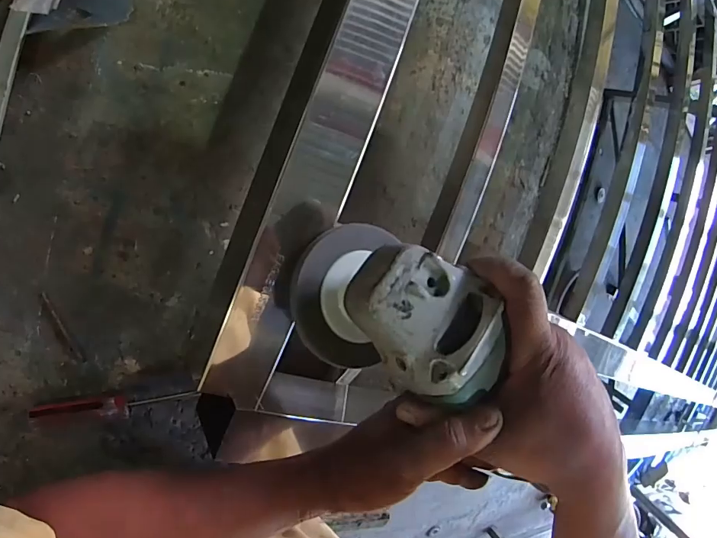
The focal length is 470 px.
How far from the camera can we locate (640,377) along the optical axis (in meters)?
1.180

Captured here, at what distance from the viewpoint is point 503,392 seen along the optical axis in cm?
25.2

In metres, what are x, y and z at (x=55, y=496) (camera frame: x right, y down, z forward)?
(-0.181, 0.148, 0.226)

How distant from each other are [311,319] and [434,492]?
1.932m

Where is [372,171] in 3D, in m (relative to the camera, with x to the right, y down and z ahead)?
(0.014, -0.086, 0.412)

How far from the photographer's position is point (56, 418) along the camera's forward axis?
34.1 cm

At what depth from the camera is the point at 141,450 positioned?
391mm

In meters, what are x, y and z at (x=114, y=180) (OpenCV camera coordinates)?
(-0.181, -0.068, 0.314)

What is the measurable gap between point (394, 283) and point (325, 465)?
0.120 m

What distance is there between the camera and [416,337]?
0.251 m

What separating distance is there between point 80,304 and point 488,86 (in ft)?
1.262

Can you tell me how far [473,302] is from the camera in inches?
10.19

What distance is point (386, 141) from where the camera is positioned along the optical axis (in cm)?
41.0

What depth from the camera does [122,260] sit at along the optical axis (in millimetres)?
336

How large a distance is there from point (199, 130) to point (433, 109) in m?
0.216

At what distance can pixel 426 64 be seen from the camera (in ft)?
1.332
